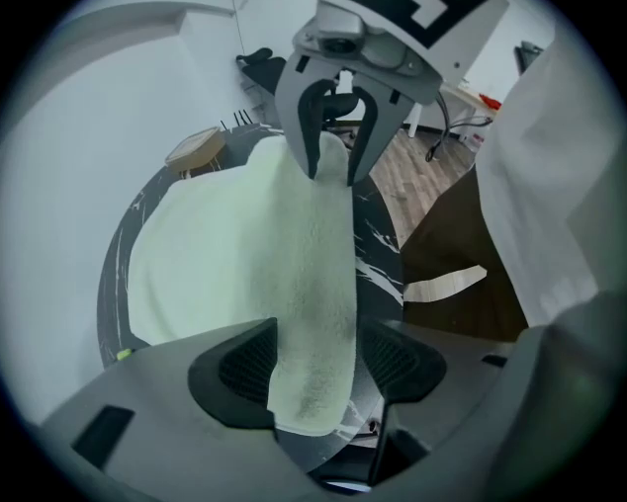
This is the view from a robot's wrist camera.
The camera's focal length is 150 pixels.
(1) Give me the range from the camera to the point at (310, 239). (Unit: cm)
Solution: The depth is 13.8cm.
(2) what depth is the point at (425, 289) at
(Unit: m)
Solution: 0.738m, roughly.
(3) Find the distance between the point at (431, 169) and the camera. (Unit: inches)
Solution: It's 41.3in away.
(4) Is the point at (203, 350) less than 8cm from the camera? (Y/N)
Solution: Y
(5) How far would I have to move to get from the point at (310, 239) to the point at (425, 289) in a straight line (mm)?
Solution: The distance is about 922mm.
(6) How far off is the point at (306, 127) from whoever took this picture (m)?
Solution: 0.105m from the camera.
